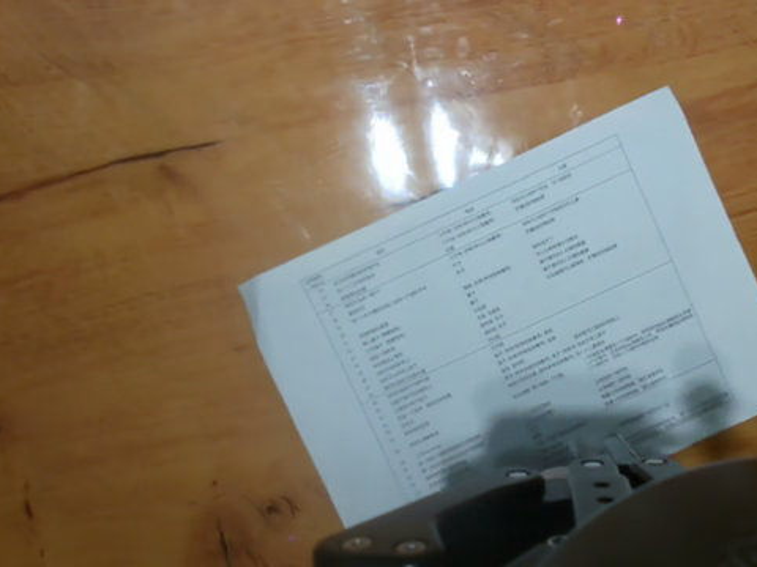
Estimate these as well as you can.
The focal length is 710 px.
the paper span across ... 17.4 cm
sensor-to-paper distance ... 44.9 cm
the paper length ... 29.8 cm
